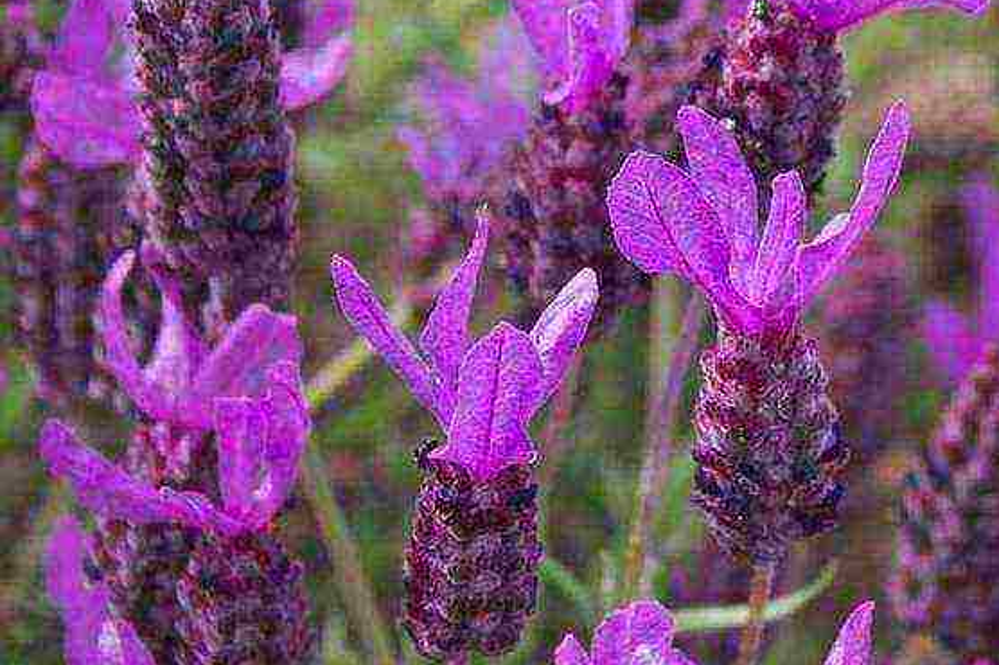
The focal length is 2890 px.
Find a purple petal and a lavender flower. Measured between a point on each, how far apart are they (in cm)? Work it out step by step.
Purple petal: pixel (861, 207), depth ≈ 21.1 cm
Lavender flower: pixel (755, 322), depth ≈ 22.2 cm
Offset across the image ≈ 1.1 cm
Depth offset = 22.2 - 21.1 = 1.1 cm
Total distance = sqrt(offset across the image^2 + depth offset^2) = sqrt(1.1^2 + 1.1^2) = 1.6 cm
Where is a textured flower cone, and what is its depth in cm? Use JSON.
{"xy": [214, 133], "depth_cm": 22.9}
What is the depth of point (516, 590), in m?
0.23
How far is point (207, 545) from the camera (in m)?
0.23
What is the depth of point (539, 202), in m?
0.24
